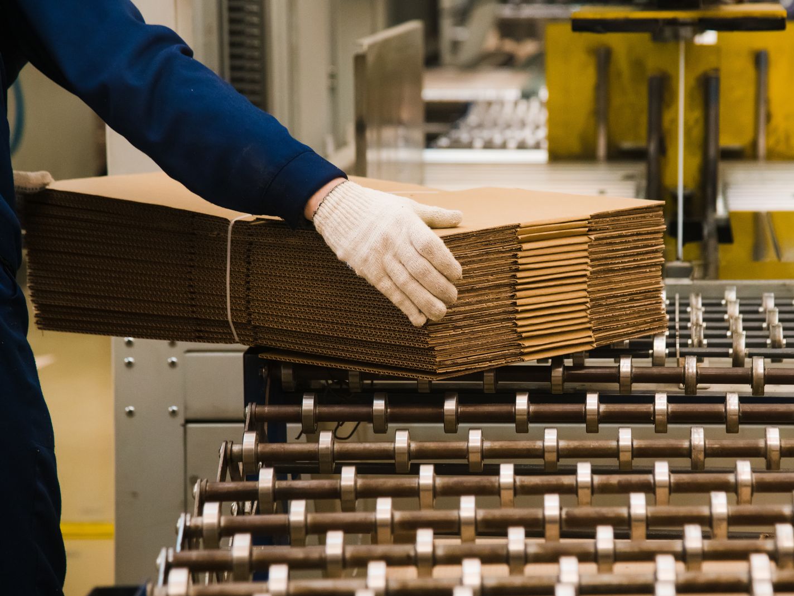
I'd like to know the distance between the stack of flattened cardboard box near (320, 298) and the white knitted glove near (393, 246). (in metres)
0.14
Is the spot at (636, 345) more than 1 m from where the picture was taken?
yes
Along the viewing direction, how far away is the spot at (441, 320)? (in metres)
1.84
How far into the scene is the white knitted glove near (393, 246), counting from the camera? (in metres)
1.79
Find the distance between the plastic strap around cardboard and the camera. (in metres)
1.93
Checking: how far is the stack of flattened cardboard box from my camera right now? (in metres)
1.89
